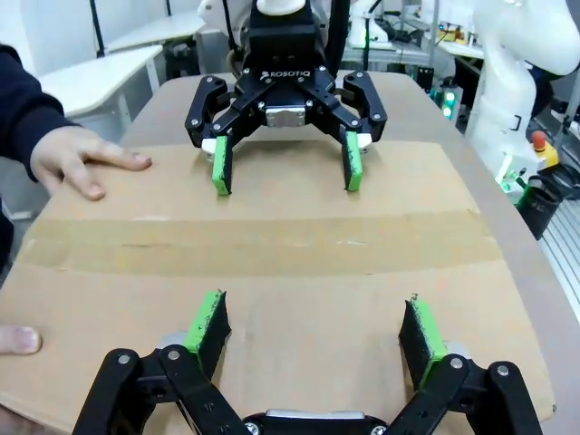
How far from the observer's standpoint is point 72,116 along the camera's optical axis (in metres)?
0.664

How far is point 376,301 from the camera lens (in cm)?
16.5

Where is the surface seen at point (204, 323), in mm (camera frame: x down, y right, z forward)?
(38, -32, 117)

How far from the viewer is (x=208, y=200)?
22.8cm

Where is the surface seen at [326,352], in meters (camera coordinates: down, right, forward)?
(0.061, 0.017, 0.145)

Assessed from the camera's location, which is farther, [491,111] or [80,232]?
[491,111]

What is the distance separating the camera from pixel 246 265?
0.610 feet

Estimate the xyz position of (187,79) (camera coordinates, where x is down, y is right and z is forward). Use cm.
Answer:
(-34.3, -24.8, 71.2)

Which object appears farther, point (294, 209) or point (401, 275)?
point (294, 209)

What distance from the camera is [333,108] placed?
0.759ft

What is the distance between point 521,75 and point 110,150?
657 mm

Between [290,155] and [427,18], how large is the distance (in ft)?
5.967

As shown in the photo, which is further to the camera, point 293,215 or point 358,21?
point 358,21

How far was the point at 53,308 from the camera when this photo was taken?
15.9 centimetres

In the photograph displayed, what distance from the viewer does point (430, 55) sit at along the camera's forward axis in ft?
4.588

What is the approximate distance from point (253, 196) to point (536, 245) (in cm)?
34.5

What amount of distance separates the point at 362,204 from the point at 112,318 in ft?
0.567

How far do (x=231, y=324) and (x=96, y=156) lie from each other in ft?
0.697

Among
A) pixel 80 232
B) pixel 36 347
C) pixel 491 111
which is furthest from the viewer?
pixel 491 111

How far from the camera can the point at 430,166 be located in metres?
0.250

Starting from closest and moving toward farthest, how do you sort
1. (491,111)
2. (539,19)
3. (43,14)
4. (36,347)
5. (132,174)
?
(36,347) < (132,174) < (539,19) < (491,111) < (43,14)

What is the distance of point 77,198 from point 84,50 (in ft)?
6.269

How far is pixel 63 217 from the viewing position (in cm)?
21.8
